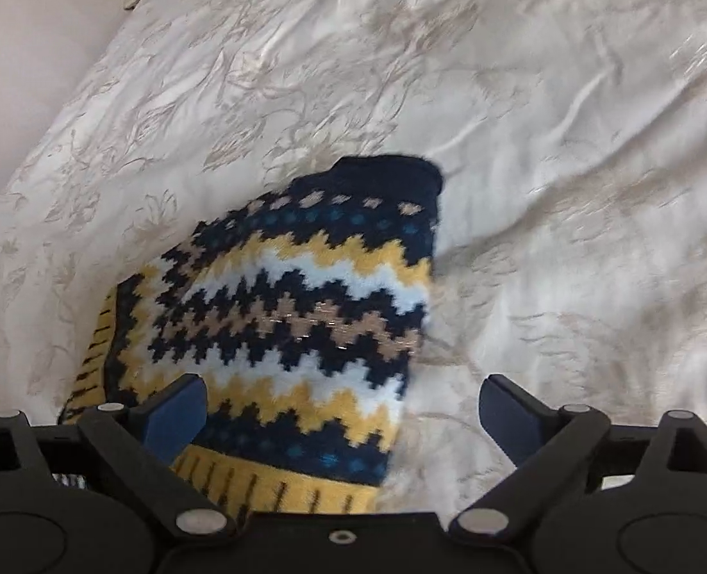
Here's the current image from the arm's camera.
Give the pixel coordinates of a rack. No rack in view
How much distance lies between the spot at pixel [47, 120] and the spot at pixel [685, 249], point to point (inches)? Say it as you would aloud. Sixty-three inches
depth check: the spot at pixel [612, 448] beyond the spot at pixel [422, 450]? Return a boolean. False
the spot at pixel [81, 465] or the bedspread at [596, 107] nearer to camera The spot at pixel [81, 465]
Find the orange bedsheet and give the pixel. Not in the image
